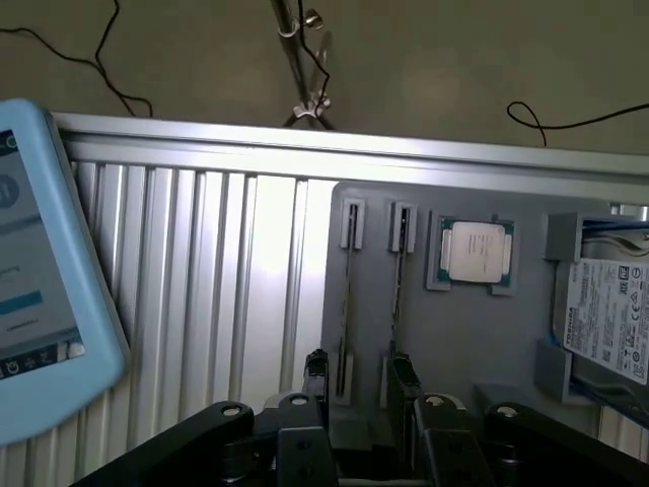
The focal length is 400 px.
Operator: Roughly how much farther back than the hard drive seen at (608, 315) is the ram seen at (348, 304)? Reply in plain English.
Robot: Approximately 7.0 cm.
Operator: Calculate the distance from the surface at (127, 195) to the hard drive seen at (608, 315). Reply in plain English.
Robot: roughly 33.8 cm
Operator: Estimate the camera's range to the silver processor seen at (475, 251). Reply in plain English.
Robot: About 28.1 cm.
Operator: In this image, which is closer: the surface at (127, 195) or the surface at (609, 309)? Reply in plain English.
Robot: The surface at (609, 309) is nearer.
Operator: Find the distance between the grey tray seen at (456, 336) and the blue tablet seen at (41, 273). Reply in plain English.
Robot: ~29.9 cm
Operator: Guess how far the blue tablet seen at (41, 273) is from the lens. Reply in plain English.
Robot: That's 27.4 cm.
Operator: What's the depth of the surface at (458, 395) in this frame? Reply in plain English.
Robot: It's 29.5 cm away.
